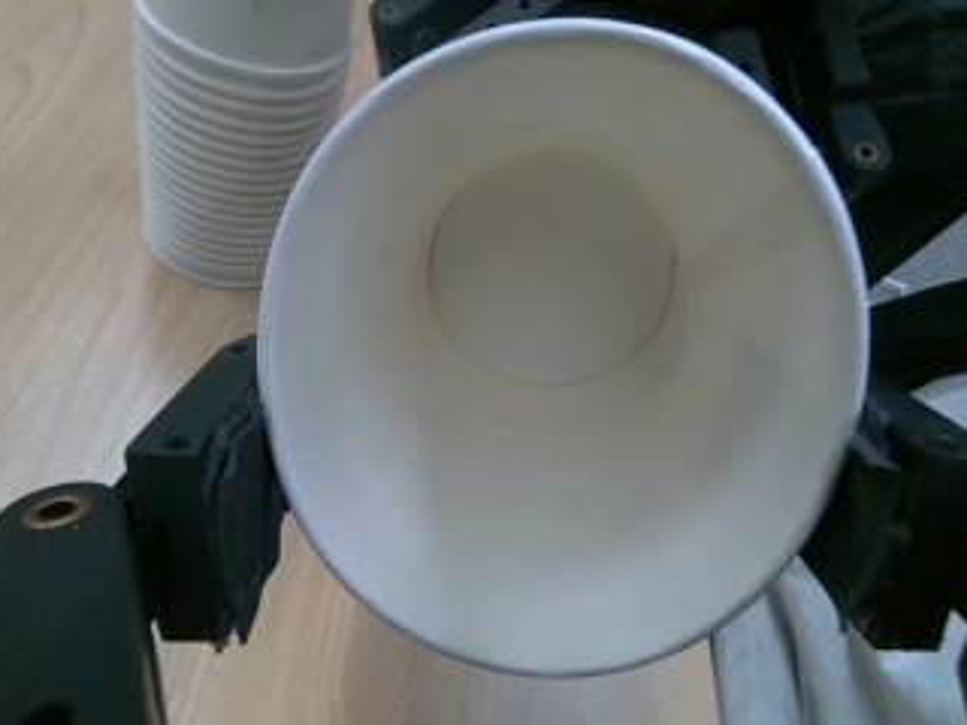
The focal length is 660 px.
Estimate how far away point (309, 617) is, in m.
0.211
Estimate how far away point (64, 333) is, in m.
0.244
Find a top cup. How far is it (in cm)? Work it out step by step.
Position in the image: (267, 37)
Endpoints: (176, 37), (349, 37)
Span in the image = 349 - 176 = 173 px
Real span ≈ 5.4 cm
Distance from the camera = focal length · real span / span in the image = 660 · 5.4 / 173 = 20.6 cm
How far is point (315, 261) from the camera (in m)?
0.083
